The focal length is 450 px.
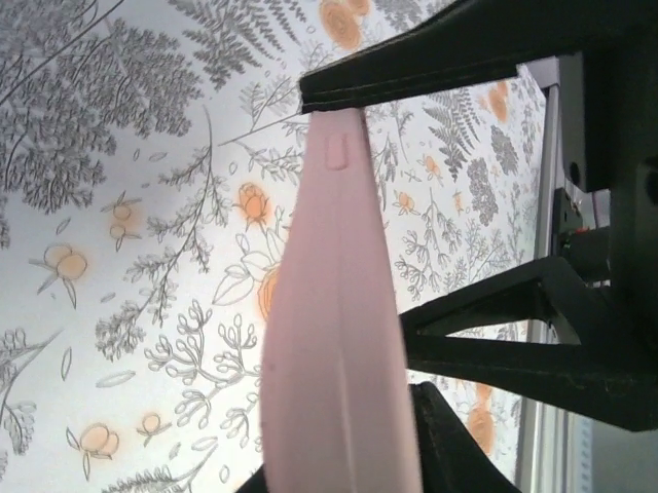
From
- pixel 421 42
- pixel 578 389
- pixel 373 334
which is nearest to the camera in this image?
pixel 373 334

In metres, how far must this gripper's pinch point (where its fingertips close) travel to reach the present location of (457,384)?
0.26

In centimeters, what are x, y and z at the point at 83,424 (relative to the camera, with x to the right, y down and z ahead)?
(-9.0, 6.6, 17.2)

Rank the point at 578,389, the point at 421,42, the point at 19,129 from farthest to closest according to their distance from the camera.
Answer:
the point at 19,129 → the point at 578,389 → the point at 421,42

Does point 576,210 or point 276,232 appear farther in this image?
point 576,210

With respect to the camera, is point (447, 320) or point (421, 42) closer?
point (421, 42)

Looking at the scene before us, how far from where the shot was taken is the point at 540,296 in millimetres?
151

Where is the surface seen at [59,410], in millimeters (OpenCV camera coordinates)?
(-97, 59, 169)

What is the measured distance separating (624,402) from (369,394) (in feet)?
0.30

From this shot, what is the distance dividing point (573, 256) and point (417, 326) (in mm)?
429

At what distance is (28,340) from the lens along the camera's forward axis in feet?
0.55

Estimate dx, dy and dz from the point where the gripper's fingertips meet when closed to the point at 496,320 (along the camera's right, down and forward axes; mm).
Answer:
(49, -8, 59)

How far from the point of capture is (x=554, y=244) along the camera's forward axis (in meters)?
0.51

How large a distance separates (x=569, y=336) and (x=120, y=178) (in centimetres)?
18.7

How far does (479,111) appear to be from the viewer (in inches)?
18.28

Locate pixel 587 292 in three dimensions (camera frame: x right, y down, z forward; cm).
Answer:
(8.6, 1.5, 14.0)

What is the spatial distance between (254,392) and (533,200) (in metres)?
0.42

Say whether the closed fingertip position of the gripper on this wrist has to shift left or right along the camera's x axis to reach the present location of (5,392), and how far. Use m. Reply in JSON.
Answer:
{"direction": "left", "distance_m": 0.120}

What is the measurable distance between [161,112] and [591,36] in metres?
0.19

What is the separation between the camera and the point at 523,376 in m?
0.12

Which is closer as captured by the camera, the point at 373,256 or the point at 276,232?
the point at 373,256

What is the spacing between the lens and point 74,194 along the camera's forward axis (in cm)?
18.8

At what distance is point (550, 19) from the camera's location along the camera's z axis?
77 mm

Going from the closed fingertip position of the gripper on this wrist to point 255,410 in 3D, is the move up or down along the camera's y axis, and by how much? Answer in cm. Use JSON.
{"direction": "down", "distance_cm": 4.5}

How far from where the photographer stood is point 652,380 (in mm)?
105

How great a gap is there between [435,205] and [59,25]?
10.60 inches

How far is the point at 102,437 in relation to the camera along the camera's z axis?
175 millimetres
